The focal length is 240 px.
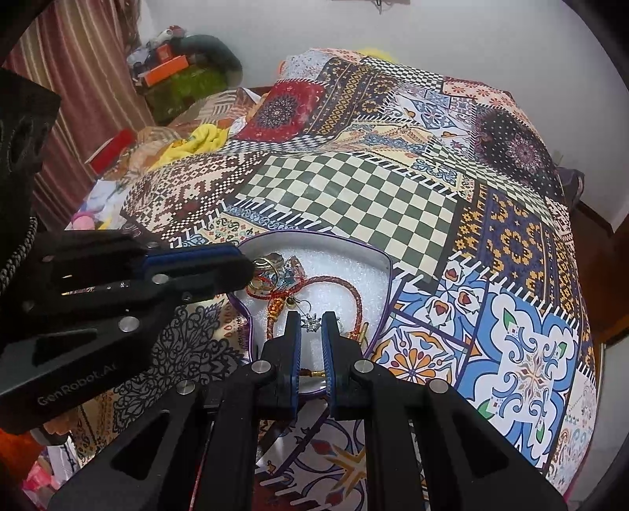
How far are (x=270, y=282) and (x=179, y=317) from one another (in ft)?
0.299

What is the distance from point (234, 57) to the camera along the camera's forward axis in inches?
45.62

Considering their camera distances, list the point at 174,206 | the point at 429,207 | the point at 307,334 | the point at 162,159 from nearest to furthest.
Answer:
the point at 307,334
the point at 429,207
the point at 174,206
the point at 162,159

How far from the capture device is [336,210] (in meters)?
0.207

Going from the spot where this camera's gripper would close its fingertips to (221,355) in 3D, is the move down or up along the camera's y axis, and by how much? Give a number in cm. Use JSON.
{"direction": "down", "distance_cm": 2.5}

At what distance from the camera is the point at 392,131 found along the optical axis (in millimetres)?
385

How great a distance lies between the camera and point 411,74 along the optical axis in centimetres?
50.9

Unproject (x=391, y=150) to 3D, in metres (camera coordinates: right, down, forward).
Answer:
(0.097, -0.125, 0.246)

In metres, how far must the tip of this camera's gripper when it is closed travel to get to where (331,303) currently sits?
0.019

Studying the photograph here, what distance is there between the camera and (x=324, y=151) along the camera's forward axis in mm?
258

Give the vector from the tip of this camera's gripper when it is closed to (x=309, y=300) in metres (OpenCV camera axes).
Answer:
(0.001, -0.013, 0.008)

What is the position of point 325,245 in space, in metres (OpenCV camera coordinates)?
(0.012, -0.009, 0.156)

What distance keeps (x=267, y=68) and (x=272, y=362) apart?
5.732 ft

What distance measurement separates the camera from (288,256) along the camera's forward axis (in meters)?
0.156

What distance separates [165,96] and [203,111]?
2.090 feet

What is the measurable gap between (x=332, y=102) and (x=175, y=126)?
83.2 cm

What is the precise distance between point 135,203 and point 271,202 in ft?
0.851

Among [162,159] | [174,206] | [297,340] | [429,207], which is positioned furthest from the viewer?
[162,159]

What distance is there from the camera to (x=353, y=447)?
0.340ft

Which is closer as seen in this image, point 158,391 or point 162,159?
point 158,391

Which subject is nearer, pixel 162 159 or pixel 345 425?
pixel 345 425

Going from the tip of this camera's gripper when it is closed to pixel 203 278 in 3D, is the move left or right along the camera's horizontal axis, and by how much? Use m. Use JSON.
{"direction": "left", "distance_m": 0.046}

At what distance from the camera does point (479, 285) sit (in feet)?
0.515

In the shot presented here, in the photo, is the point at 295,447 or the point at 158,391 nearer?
the point at 295,447

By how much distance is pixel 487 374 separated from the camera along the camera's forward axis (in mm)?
119

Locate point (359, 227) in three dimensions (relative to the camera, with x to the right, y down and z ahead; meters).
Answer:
(0.044, -0.027, 0.197)

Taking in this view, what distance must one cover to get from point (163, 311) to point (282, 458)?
10.3 centimetres
